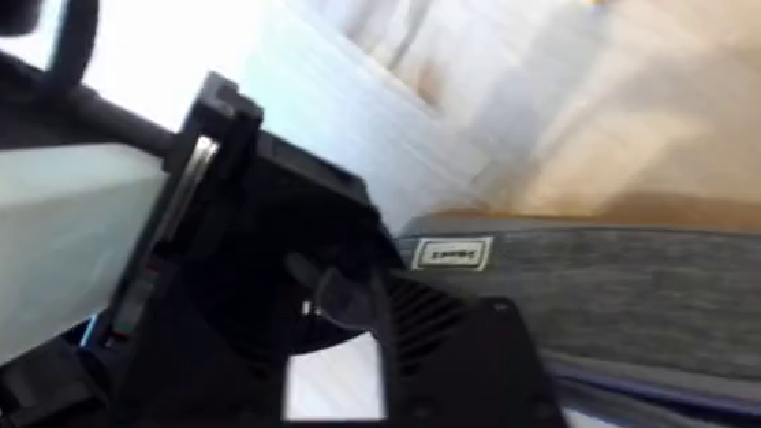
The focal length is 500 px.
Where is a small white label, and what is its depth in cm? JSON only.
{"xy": [440, 253], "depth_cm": 24.7}
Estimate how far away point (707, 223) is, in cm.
22.5
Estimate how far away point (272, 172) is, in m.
0.172
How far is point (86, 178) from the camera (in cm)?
13.2
